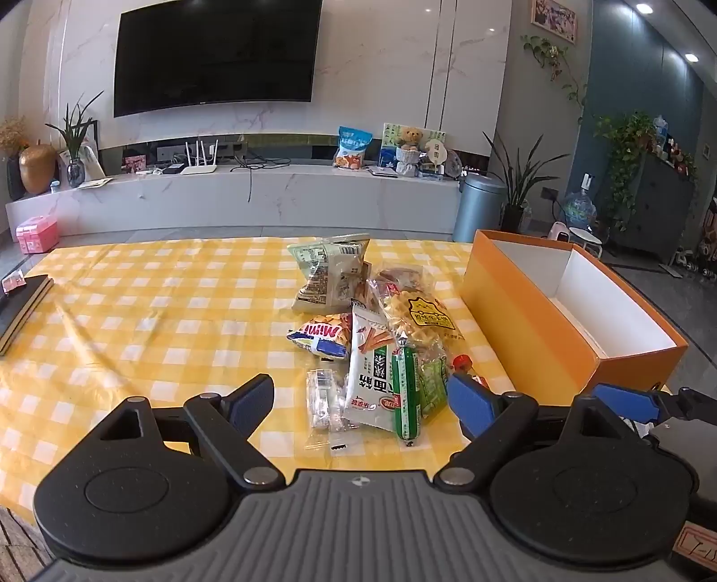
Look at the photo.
Q1. Check whether the distance from the camera to the surface at (417, 165) is below 3 m. (yes/no)
A1. yes

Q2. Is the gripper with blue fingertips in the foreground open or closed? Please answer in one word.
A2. Open

Q3. How far is the desk near (148, 314) away from the surface at (421, 107)? [m]
A3. 1.82

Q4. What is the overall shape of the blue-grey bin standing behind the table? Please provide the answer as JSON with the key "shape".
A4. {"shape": "cylindrical"}

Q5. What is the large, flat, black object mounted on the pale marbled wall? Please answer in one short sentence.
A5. It is a television.

Q6. Is the desk near (148, 314) nearer to the point the photo was taken from than the surface at (421, 107)? (yes/no)
A6. yes

